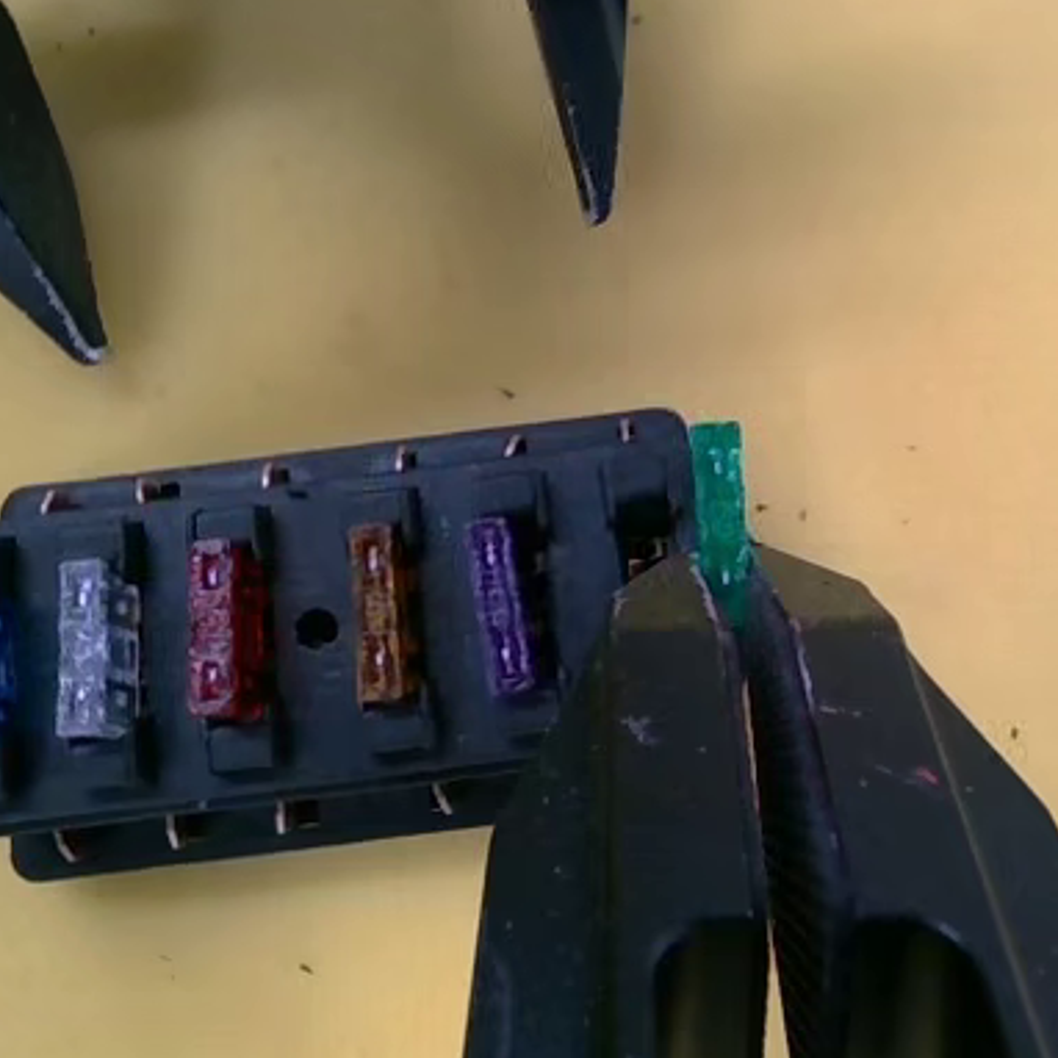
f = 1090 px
The purple fuse @ (508,630) is the destination. Which way should the black fuse box @ (261,677) be pushed: left or right? Answer: right
To reach the purple fuse @ (508,630), which way would the red fuse @ (231,616) need to slide across the image, right or left? Answer: right
Taking the red fuse @ (231,616) as the fixed target, in which direction, right or left, must the green fuse @ (724,541) travel within the frame? Answer: left
